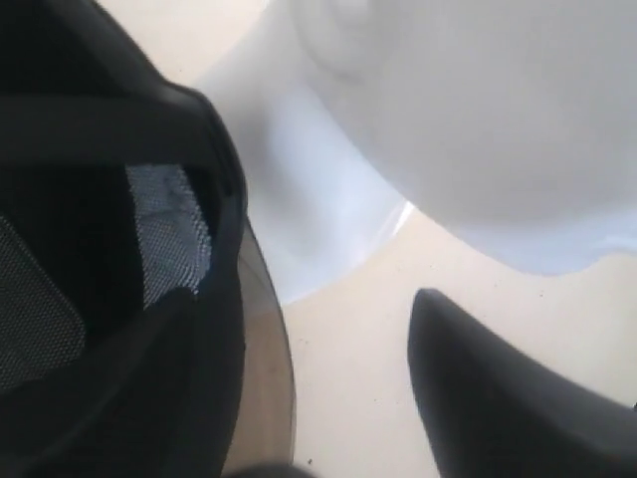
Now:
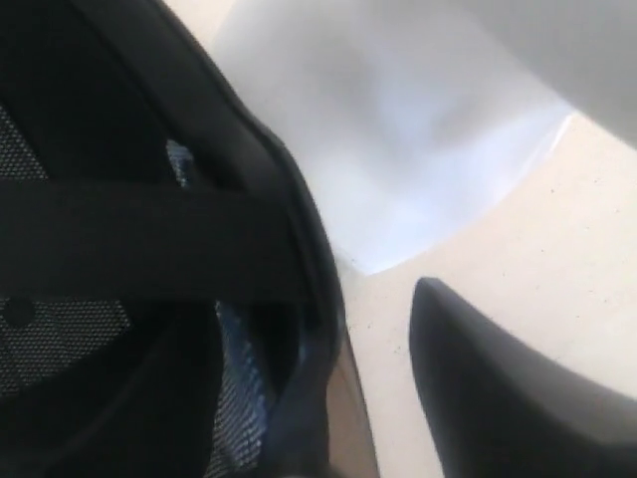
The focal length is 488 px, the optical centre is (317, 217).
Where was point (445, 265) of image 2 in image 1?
[325, 311]
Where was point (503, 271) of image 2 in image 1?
[369, 320]
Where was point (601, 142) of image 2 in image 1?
[443, 231]
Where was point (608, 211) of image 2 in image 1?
[447, 281]
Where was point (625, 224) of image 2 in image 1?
[458, 292]
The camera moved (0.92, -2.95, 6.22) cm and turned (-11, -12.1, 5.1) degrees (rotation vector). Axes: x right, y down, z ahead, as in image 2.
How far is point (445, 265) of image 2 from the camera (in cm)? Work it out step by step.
Same point in image 1: (325, 311)
Lens distortion: small
Without the rotation = (325, 311) rotated by (11, 12.1, -5.1) degrees = (433, 211)
Disparity in y = 211 - 265 = -54 px
Pixels from centre = 211 - 217 = -6 px
Depth = (focal length * move down - pixels from centre * move ahead) / disparity = (488 * (-2.95) - (-6) * 6.22) / (-54) = (-1439.6 - (-37.32)) / (-54) = -1402.28 / (-54) = 26.0 cm
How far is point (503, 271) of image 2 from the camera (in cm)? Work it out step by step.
Same point in image 1: (369, 320)
Lens distortion: small
Without the rotation = (369, 320) rotated by (11, 12.1, -5.1) degrees = (480, 217)
Disparity in y = 217 - 271 = -54 px
Pixels from centre = 217 - 217 = 0 px
Depth = (focal length * move down - pixels from centre * move ahead) / disparity = (488 * (-2.95) - 0 * 6.22) / (-54) = (-1439.6 - 0) / (-54) = -1439.6 / (-54) = 26.7 cm
